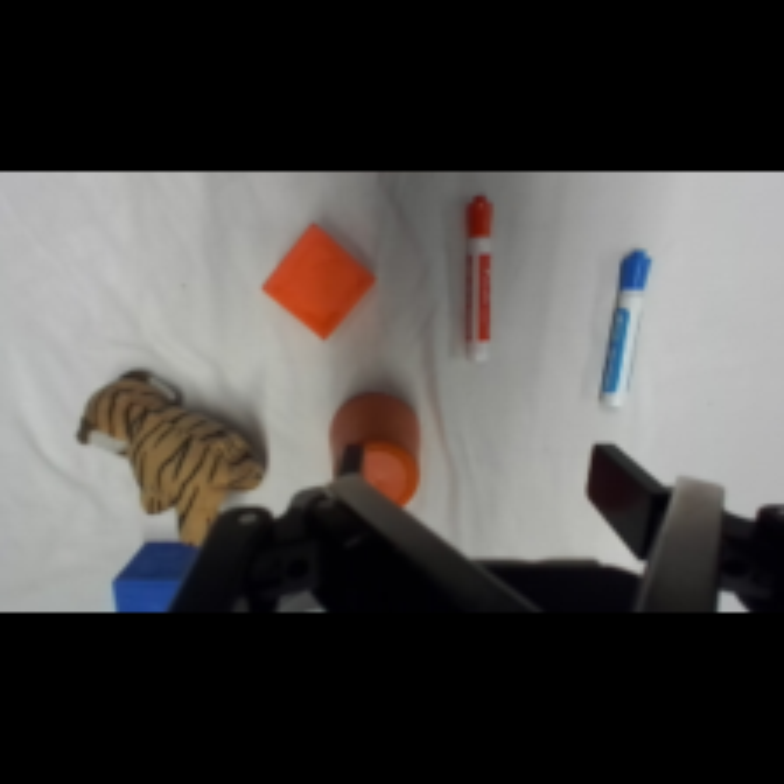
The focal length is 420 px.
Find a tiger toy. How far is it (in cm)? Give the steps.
Location: (169, 453)
Opposite edges: (110, 384), (223, 498)
Size in pixels = √((223 - 110)² + (498 - 384)²) = 161 px
Physical size ≈ 11.5 cm
Depth = focal length · physical size / size in pixels = 420 · 11.5 / 161 = 30.0 cm
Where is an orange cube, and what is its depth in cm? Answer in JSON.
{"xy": [320, 281], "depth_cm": 28.3}
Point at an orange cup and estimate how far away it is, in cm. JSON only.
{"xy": [376, 446], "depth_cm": 27.8}
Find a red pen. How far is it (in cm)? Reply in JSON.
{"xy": [477, 274], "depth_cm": 32.4}
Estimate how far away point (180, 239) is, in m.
0.314
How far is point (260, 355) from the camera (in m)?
0.339
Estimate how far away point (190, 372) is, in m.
0.338
